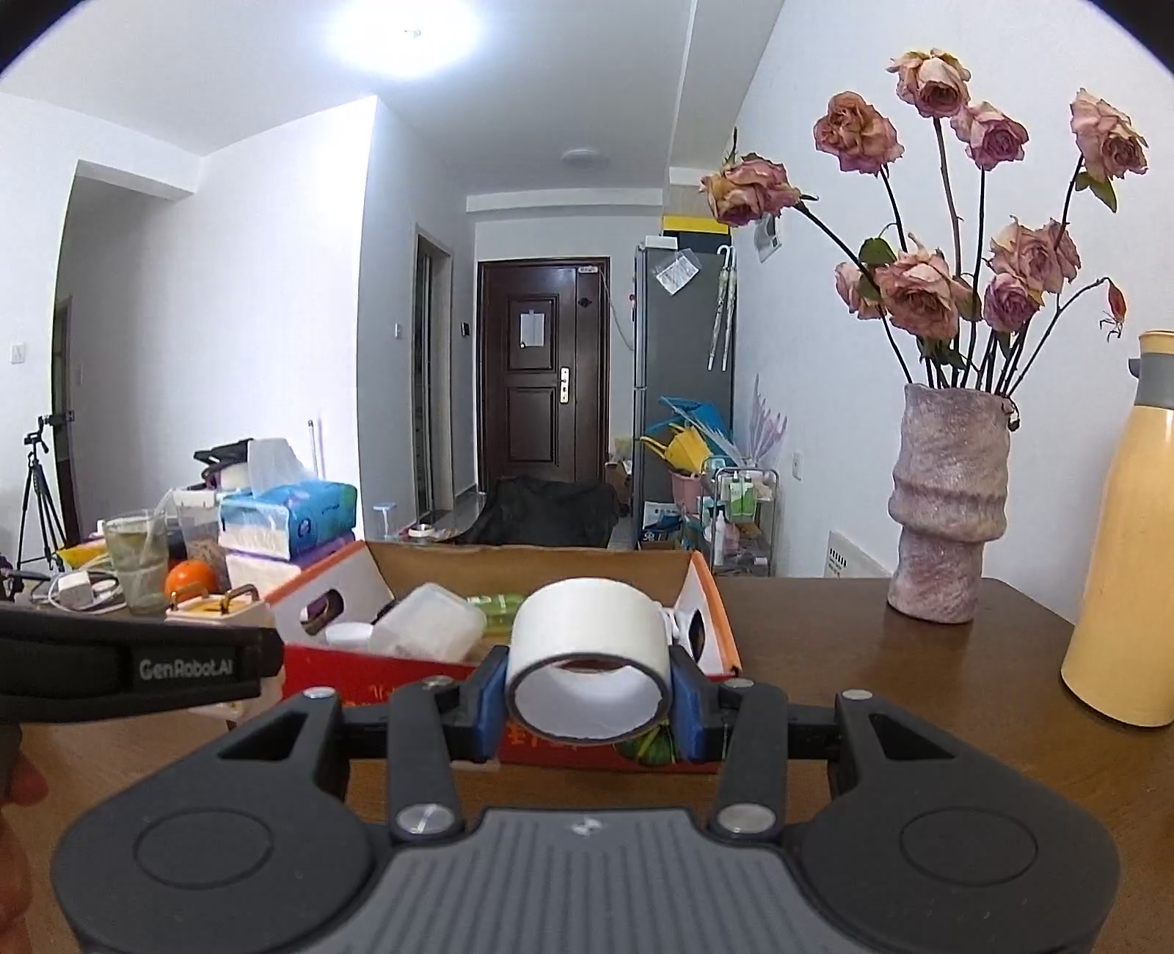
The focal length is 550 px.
**Question:** Which side of the white tape roll, right or left from the camera's view, can a gripper come in from sideways with no risk of bumping the pink vase?
**Answer:** left

**Question:** Which side of the white tape roll, right or left as the camera sees it, would you poke so that it slides farther from the pink vase?
**Answer:** right

**Question:** Claim one: the white tape roll is longer than the pink vase. Claim two: the white tape roll is shorter than the pink vase. Which one can be rejected, claim one or claim two?
**Answer:** claim one

**Question:** Suppose the white tape roll exactly fills one box and the pink vase exactly fills another. Which box holds the white tape roll, the smaller box or the bigger box?
**Answer:** the smaller box

**Question:** To bring the camera into contact with one of the white tape roll or the pink vase, which needs less travel?
**Answer:** the white tape roll

